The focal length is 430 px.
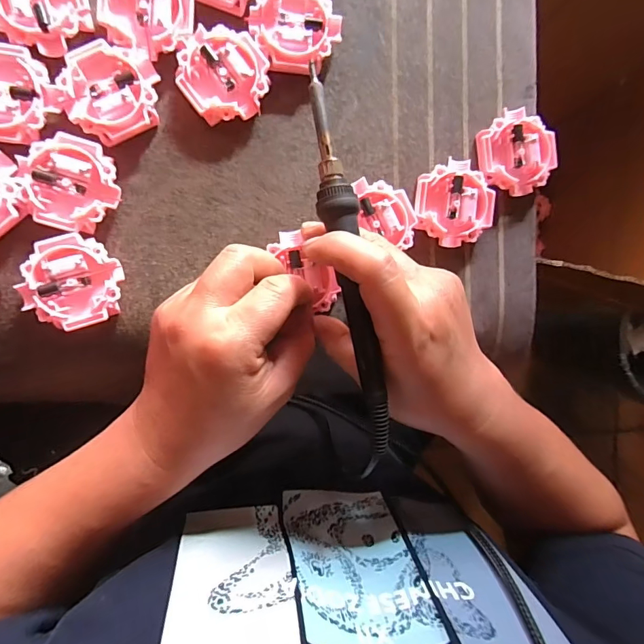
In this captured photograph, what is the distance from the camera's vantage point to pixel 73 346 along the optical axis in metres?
0.270

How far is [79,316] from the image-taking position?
0.823ft

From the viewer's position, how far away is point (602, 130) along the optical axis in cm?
73.1

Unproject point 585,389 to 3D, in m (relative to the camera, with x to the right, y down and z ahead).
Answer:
(0.664, 0.171, 1.074)

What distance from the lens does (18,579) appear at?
233 mm

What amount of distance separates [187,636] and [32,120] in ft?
0.922

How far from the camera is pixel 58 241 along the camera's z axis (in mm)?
243

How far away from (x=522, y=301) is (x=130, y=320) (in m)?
0.262

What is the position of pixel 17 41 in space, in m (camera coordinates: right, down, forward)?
(-0.171, -0.157, 0.239)

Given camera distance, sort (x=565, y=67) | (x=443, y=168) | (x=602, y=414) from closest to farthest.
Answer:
(x=443, y=168) < (x=565, y=67) < (x=602, y=414)

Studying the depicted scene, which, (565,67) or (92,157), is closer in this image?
(92,157)

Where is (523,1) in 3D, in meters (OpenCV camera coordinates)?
(0.140, -0.223, 0.295)

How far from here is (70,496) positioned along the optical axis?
9.18 inches

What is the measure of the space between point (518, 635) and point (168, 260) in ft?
0.947

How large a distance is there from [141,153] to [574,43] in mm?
839

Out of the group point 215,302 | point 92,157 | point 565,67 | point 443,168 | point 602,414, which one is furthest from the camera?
point 602,414

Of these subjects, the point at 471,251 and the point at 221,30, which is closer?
the point at 221,30

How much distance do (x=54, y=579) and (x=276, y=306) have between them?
0.664 feet

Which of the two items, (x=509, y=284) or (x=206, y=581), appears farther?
(x=509, y=284)

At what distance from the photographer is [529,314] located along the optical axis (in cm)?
30.1

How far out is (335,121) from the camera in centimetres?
27.7

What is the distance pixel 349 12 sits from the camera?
27.7 centimetres

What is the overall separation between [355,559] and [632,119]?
2.582ft
